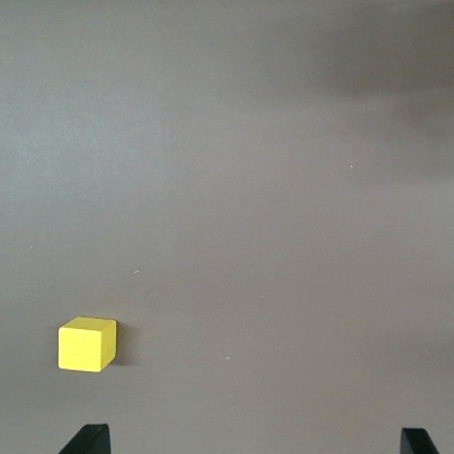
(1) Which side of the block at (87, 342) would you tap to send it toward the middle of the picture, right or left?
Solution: left
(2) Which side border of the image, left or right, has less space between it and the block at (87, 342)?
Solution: left
